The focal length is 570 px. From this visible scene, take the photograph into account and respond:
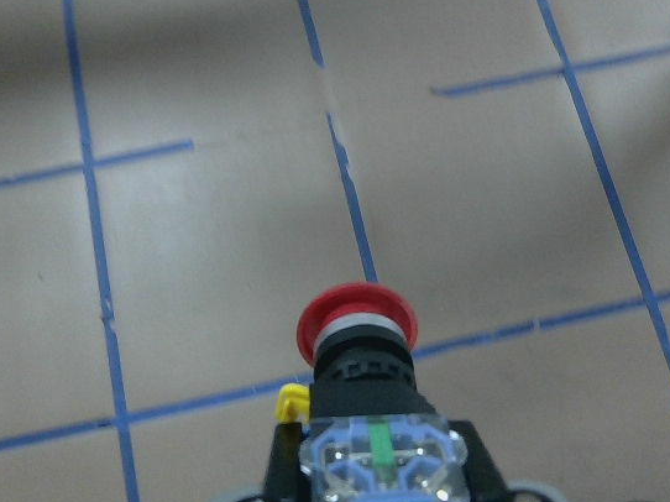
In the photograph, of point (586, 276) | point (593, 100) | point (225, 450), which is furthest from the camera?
point (593, 100)

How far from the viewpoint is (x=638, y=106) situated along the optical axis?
0.563m

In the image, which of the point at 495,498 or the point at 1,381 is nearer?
the point at 495,498

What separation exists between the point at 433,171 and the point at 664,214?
21.8cm

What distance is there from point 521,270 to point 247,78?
322mm

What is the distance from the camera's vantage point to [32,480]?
48.7 centimetres

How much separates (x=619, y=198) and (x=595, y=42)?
165 mm

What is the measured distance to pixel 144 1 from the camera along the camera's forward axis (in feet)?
1.949

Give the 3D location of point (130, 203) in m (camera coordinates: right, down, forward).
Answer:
(-0.194, -0.045, 0.544)

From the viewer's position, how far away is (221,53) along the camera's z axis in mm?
580

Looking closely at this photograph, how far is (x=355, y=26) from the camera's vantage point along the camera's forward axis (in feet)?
1.922

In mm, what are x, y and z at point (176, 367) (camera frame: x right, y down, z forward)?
(-141, 103, 508)

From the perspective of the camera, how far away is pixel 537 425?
1.625 ft

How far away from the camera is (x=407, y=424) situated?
13.8 cm

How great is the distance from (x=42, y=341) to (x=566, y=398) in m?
0.466

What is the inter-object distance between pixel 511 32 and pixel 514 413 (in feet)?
1.221

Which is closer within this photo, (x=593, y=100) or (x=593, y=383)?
(x=593, y=383)

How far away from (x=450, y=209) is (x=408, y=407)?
409 millimetres

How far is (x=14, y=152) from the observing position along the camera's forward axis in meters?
0.556

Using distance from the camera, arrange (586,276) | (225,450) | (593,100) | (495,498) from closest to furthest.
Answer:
(495,498) < (225,450) < (586,276) < (593,100)

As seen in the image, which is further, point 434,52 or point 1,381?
point 434,52

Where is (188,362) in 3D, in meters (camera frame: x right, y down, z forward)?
(-0.130, 0.099, 0.509)

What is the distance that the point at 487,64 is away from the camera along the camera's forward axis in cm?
57.5
